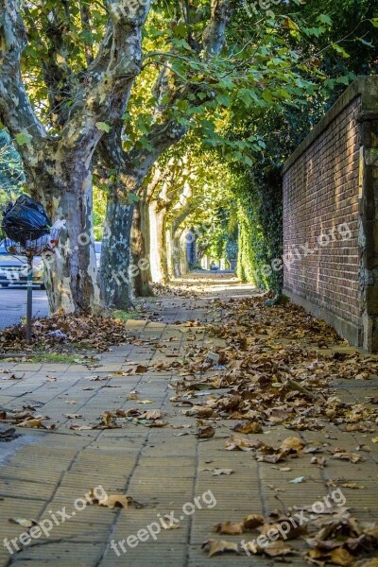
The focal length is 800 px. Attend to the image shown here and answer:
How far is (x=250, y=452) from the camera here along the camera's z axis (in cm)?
513

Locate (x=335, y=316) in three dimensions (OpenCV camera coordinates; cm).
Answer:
(220, 49, 1192)

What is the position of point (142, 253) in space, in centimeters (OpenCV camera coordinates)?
(-134, -85, 2275)

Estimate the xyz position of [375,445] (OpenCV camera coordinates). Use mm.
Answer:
(1233, 1071, 5254)

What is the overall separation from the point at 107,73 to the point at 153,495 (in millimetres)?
10254

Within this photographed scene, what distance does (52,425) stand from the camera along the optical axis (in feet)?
18.9

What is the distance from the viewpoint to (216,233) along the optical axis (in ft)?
254

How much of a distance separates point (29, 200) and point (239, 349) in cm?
355

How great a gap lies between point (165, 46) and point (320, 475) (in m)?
20.1

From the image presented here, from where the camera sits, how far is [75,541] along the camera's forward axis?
3.59 m

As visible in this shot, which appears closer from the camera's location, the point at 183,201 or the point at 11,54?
the point at 11,54

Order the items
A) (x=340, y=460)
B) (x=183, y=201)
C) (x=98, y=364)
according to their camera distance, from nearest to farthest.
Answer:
(x=340, y=460), (x=98, y=364), (x=183, y=201)

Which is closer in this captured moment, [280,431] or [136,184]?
[280,431]

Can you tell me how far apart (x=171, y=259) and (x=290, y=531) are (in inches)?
1667

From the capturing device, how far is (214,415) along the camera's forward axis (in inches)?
249

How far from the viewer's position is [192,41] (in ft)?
56.5

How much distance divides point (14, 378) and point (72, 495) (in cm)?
461

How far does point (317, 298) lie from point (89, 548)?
1113 centimetres

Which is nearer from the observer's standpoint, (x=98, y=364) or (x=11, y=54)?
(x=98, y=364)

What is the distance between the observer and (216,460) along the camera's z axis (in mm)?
4934

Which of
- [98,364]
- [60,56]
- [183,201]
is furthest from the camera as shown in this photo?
[183,201]

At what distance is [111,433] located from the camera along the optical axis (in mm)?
5770

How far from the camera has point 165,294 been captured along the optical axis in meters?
27.2
